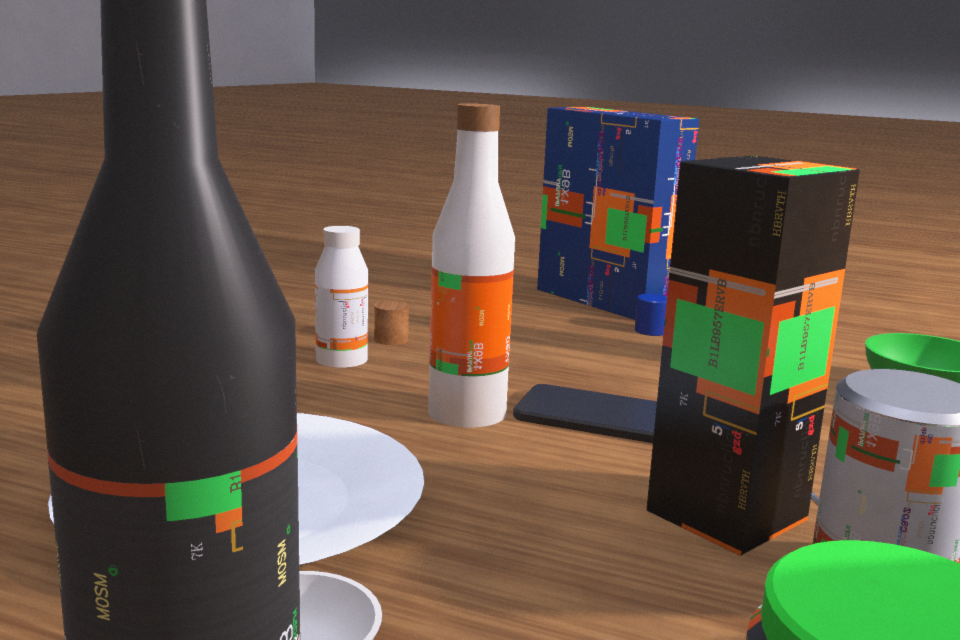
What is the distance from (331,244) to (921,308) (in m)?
0.699

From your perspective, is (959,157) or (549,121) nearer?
(549,121)

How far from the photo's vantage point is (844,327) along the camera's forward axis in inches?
39.78

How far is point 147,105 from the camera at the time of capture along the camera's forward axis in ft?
0.867

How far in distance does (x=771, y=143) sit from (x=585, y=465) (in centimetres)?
262.9

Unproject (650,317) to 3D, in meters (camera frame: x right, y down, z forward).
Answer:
(0.168, -0.002, 0.947)

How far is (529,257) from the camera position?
1280mm

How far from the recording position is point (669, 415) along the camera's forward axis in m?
0.565

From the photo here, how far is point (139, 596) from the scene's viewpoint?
0.922 feet

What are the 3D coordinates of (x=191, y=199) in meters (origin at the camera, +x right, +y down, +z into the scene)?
(-0.082, -0.034, 0.271)

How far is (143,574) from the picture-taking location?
0.279 meters

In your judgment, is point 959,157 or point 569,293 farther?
point 959,157

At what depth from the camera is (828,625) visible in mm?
275

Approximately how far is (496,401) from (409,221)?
2.702ft

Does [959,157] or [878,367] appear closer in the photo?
[878,367]

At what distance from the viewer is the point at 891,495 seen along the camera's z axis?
476 mm

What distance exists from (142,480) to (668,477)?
0.370 metres
